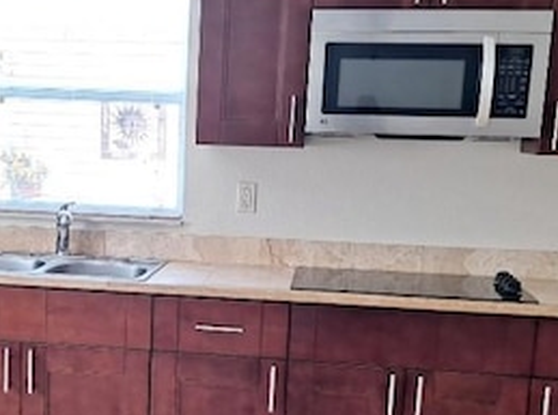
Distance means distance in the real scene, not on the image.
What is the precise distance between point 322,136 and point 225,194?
0.42 meters

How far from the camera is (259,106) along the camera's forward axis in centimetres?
338

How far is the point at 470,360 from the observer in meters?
3.14

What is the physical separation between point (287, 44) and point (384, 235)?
0.82m

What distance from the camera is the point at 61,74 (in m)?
3.76

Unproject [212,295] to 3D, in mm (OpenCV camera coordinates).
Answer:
(-220, 291, 3180)

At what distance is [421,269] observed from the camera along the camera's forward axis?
3676 millimetres

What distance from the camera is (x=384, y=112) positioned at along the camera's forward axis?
10.8ft

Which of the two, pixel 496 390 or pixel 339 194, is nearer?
pixel 496 390

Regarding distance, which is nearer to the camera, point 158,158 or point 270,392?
point 270,392

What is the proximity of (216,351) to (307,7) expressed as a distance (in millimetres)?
1180

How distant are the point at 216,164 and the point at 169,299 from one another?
2.33ft

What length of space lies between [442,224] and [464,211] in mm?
88

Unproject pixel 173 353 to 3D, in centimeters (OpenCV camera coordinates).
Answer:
(-35, 49, 320)

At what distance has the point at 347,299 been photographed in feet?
10.3

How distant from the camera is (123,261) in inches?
144

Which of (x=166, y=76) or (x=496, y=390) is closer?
(x=496, y=390)

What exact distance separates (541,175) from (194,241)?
1277mm

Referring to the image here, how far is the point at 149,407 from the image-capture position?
3219 millimetres

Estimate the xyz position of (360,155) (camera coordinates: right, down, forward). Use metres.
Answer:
(0.29, -0.18, 3.68)

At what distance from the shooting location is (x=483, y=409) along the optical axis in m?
3.15
